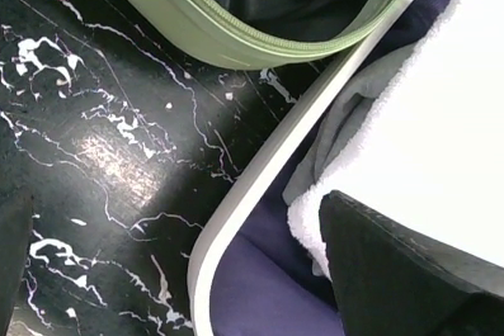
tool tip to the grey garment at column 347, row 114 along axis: 13.8 cm.
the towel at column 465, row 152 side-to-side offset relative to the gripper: 17.6 cm right.
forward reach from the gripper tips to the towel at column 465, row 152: 10.8 cm.
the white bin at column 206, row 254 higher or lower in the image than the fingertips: Lower.
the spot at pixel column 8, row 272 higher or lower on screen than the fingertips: Lower.
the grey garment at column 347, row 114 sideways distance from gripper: 10.9 cm right.
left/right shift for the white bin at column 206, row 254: 1.6 cm right.
